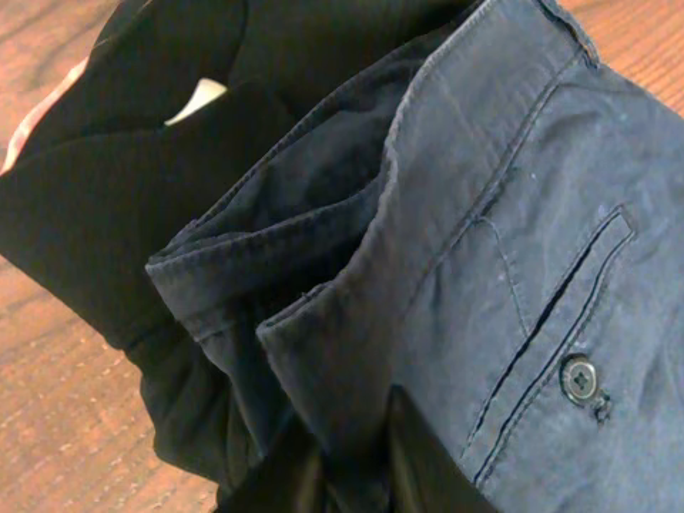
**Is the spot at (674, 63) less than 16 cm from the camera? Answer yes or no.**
no

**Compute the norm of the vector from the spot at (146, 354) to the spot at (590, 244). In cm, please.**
About 17 cm.

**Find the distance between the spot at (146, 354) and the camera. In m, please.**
I'd estimate 0.15 m.

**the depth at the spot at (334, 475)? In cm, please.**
Its depth is about 8 cm.

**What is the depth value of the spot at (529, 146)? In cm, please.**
Maybe 18 cm.

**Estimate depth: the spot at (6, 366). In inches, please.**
Around 7 in.

